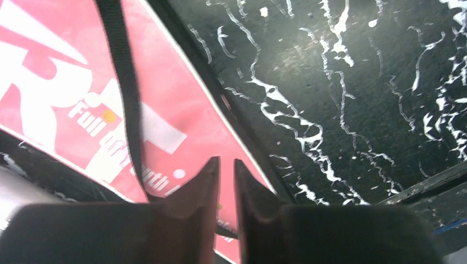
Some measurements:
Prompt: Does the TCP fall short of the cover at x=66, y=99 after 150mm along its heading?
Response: No.

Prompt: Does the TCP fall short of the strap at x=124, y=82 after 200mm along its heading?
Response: No.

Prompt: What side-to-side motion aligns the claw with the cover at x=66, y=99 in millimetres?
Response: Measured left/right from the fingertips, the cover at x=66, y=99 sits 140mm left.

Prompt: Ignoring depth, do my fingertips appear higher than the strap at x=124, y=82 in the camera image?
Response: No.

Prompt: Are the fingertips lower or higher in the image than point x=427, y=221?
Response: In the image, the fingertips appear higher than point x=427, y=221.

